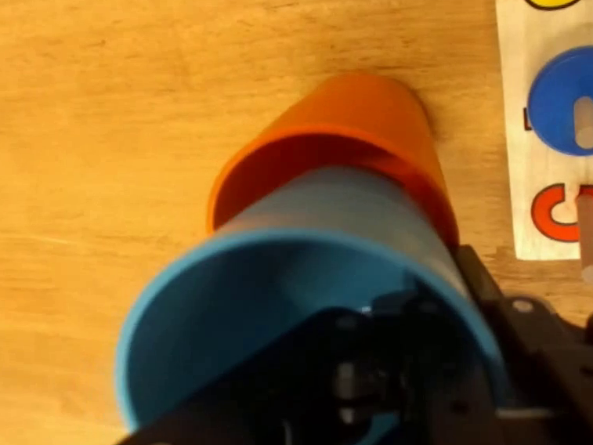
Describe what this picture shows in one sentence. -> A dark gripper holds a blue cup whose far end is inside an orange cup on a wooden surface, with part of a puzzle-like board with colourful shapes at the right.
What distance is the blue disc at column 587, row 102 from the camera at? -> Around 18.5 cm
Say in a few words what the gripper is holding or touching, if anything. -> a blue cup
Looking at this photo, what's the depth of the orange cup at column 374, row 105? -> Around 17.8 cm
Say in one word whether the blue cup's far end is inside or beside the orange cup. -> inside
